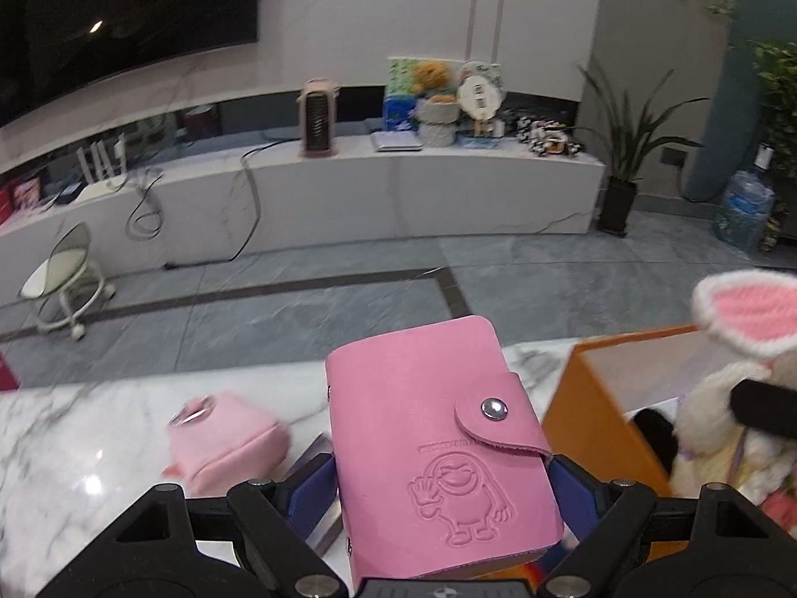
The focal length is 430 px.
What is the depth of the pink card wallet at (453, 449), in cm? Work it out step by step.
Real span ≈ 7.0 cm
Opposite edges: (338, 470), (542, 433)
Span in pixels = sqrt((542 - 338)^2 + (470 - 433)^2) = 207 px
Depth = focal length * real span / span in pixels = 430 * 7.0 / 207 = 14.5 cm
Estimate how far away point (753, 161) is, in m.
1.772
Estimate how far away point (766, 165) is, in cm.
148.8
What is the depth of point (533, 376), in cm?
44.1
